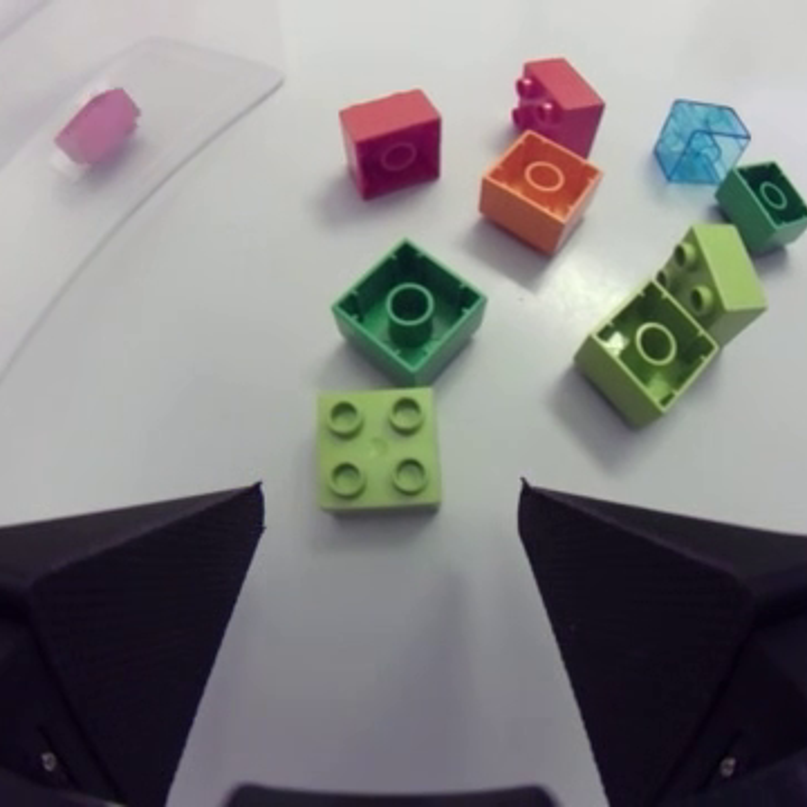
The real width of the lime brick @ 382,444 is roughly 3 centimetres.
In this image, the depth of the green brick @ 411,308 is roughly 15 centimetres.
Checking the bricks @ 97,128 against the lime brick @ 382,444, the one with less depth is the lime brick.
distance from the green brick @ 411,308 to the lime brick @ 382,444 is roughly 4 centimetres
